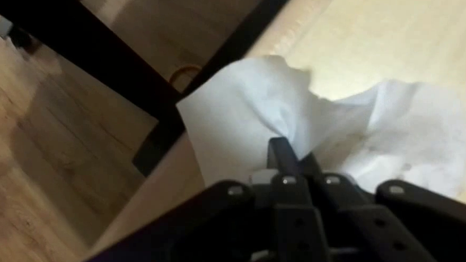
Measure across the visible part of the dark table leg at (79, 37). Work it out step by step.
True size ≈ 7.8 cm
Edge pixels: (64, 57), (96, 17)
Size in the image = sqrt((96 - 64)^2 + (57 - 17)^2) = 51 px
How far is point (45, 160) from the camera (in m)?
1.205
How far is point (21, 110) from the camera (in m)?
1.300
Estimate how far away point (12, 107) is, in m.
1.316
